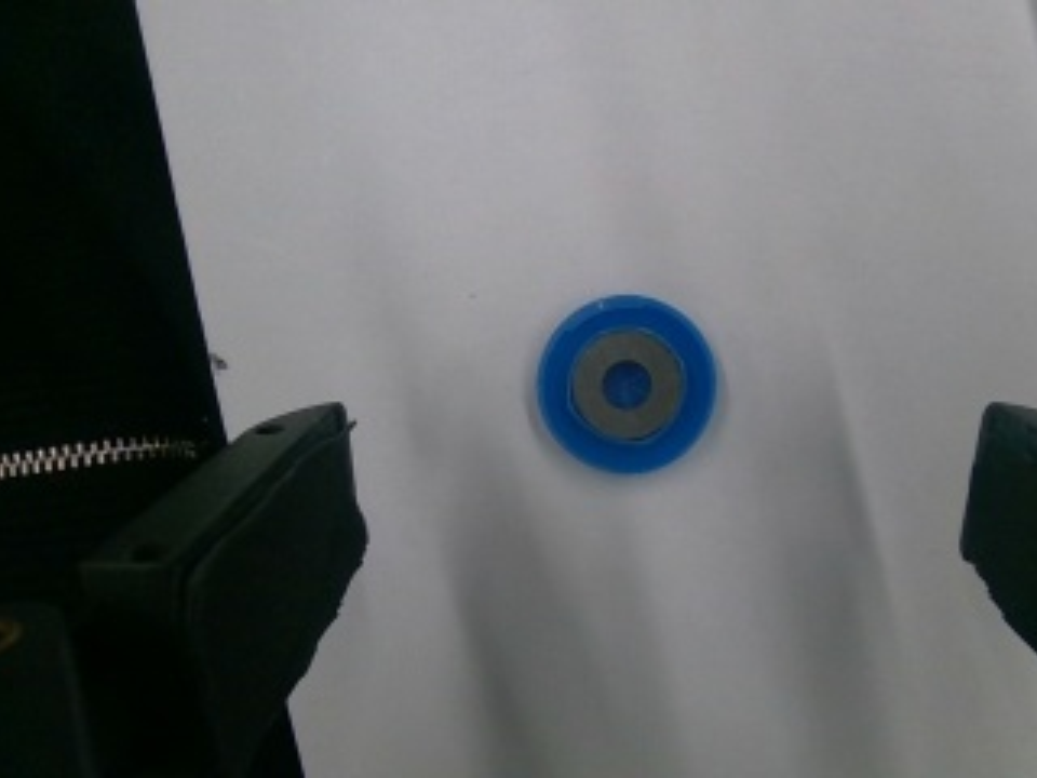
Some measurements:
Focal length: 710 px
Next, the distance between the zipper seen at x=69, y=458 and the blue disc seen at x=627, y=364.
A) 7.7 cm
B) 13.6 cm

B)

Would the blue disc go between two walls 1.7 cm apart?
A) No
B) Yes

A)

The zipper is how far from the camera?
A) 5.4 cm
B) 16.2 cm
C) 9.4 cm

B)

